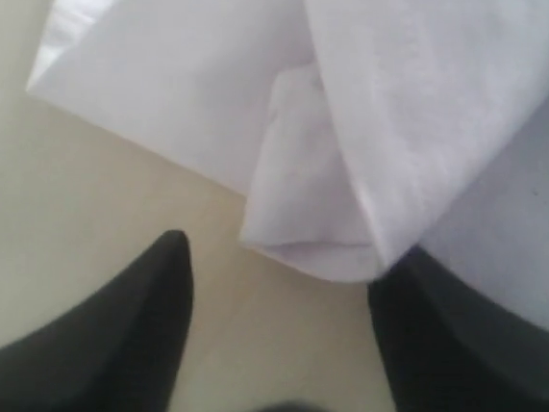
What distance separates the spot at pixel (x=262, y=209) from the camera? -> ~134mm.
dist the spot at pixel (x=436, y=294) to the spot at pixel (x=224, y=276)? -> ~67mm.
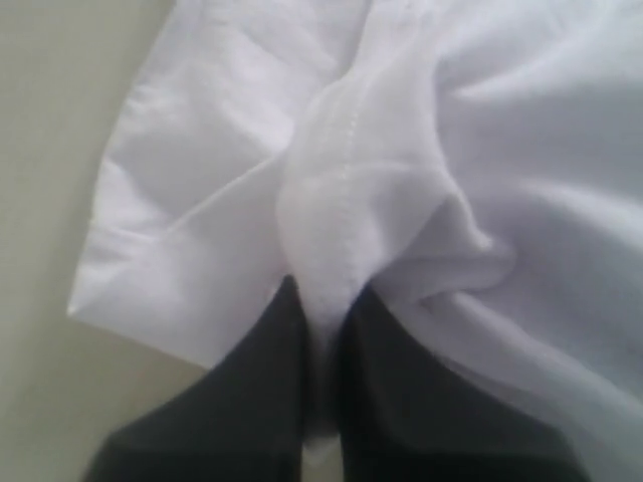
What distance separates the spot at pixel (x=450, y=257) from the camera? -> ~145mm.
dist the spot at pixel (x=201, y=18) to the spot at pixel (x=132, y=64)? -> ~29mm.
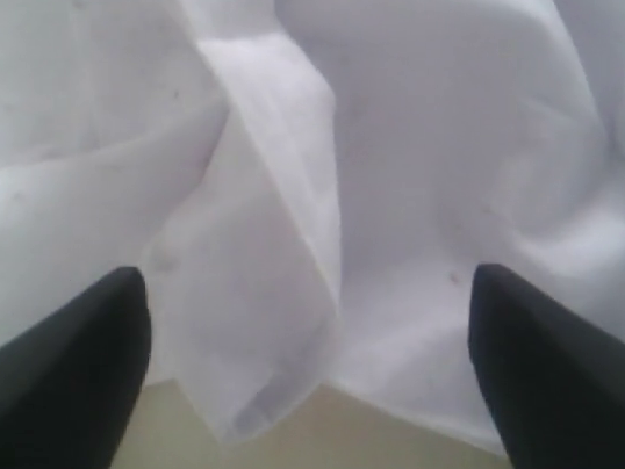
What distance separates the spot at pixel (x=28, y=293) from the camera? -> ~172mm.
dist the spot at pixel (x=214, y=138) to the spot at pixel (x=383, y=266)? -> ~68mm.
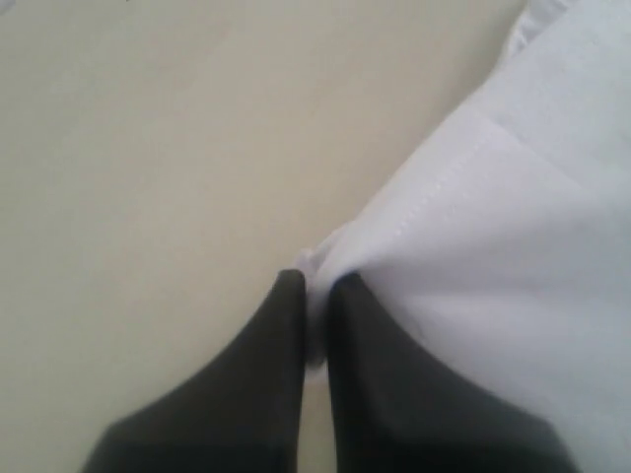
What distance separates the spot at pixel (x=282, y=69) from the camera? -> ~237mm.
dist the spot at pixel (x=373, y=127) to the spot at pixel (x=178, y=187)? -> ~93mm.
